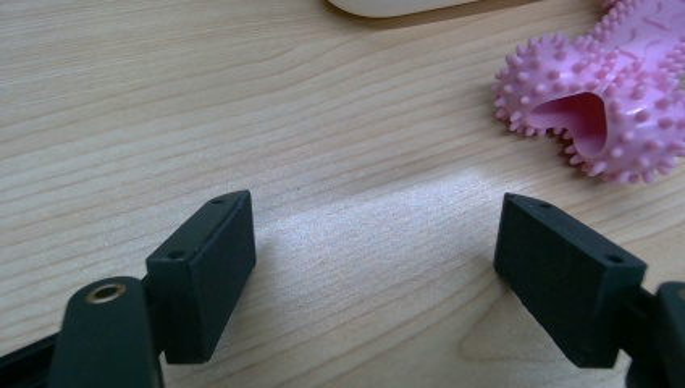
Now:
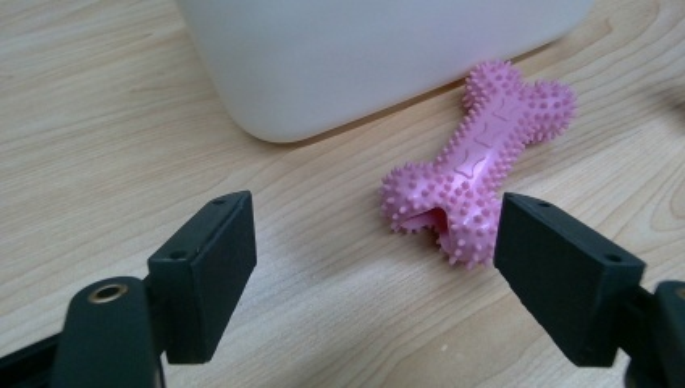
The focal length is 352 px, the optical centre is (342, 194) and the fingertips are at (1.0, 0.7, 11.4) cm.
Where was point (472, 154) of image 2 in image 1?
[642, 35]
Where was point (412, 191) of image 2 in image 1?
[559, 65]
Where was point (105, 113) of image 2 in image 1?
out of view
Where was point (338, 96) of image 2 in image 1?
out of view
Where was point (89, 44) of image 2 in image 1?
out of view
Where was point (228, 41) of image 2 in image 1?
out of view
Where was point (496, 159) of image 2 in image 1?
[677, 44]
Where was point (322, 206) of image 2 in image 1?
[411, 94]
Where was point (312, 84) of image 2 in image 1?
out of view
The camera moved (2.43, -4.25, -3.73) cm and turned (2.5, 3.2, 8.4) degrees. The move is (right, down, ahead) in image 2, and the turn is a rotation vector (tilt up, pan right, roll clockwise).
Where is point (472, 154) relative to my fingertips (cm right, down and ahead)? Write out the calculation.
In image 1: (642, 35)
Lens distortion: small
Corrected for the turn = (642, 35) rotated by (-2.5, -3.2, -8.4) degrees = (581, 21)
Disparity in y = 21 − 154 = -133 px
Pixels from centre = 21 − 194 = -173 px
Depth = (focal length × move down − pixels from centre × move ahead) ÷ disparity = (352 × (-4.25) − (-173) × (-3.73)) ÷ (-133) = (-1496 − 645.29) ÷ (-133) = -2141.29 ÷ (-133) = 16.1 cm
Right of the camera = (x − centre x) × depth ÷ focal length = (472 − 342) × 16.1 ÷ 352 = 5.9 cm
Down from the camera = (y − centre y) × depth ÷ focal length = (154 − 194) × 16.1 ÷ 352 = -1.8 cm
Offset = (right, down, depth) − fingertips = (5.9, -1.8, 16.1) − (1.0, 0.7, 11.4) = (4.9, -2.5, 4.7) cm
Between the fingers? no
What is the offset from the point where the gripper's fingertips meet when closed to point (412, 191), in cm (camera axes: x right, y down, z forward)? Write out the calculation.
In image 1: (559, 65)
Lens distortion: small
Corrected for the turn = (559, 65) rotated by (-2.5, -3.2, -8.4) degrees = (511, 58)
Disparity in y = 58 − 191 = -133 px
Pixels from centre = 58 − 194 = -136 px
Depth = (focal length × move down − pixels from centre × move ahead) ÷ disparity = (352 × (-4.25) − (-136) × (-3.73)) ÷ (-133) = (-1496 − 507.28) ÷ (-133) = -2003.28 ÷ (-133) = 15.1 cm
Right of the camera = (x − centre x) × depth ÷ focal length = (412 − 342) × 15.1 ÷ 352 = 3.0 cm
Down from the camera = (y − centre y) × depth ÷ focal length = (191 − 194) × 15.1 ÷ 352 = -0.1 cm
Offset = (right, down, depth) − fingertips = (3.0, -0.1, 15.1) − (1.0, 0.7, 11.4) = (2.0, -0.8, 3.7) cm
Between the fingers? no
